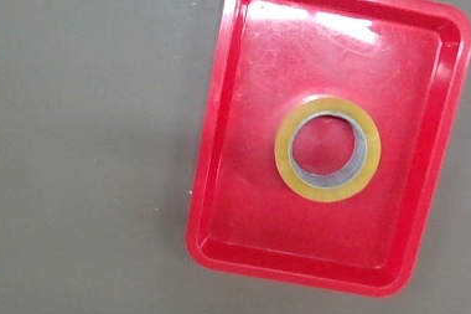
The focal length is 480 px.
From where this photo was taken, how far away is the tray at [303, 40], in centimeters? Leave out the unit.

52.4

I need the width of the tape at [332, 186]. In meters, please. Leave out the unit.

0.110

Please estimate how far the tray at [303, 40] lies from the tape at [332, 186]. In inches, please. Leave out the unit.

6.4

